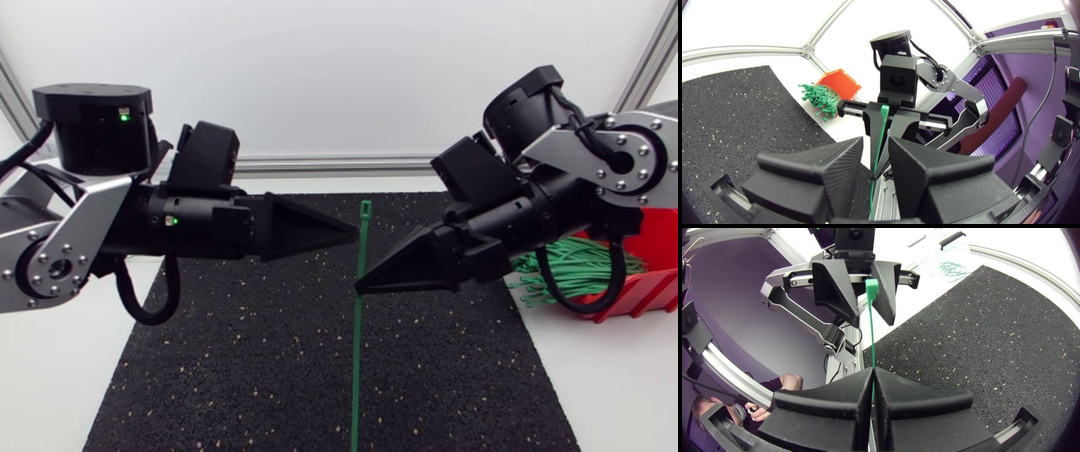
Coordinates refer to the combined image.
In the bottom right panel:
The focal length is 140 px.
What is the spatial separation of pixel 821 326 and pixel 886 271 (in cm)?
36.0

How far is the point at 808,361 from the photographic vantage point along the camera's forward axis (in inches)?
58.89

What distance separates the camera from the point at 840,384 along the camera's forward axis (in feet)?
0.201

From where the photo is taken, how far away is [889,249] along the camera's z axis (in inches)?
26.40

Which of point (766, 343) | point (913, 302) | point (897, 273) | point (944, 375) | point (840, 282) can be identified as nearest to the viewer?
point (840, 282)

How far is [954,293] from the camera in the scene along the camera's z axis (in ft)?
1.318

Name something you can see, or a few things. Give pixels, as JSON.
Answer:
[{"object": "strap", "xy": [872, 335]}, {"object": "transparent bin", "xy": [949, 266]}]

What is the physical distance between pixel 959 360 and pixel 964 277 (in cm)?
32.4

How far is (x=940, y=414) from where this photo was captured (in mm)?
37

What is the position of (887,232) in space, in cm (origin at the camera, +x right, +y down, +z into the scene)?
(6.2, -53.2, 61.3)

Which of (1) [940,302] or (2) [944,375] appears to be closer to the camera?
(2) [944,375]

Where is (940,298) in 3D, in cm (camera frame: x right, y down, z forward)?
(21.9, -11.7, 43.6)

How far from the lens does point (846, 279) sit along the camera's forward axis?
108 mm

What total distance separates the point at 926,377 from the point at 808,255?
0.778 meters

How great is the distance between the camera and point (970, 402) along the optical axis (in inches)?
1.46

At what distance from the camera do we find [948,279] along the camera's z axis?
0.482 m

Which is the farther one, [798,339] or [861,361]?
[798,339]

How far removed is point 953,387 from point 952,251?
51.4cm
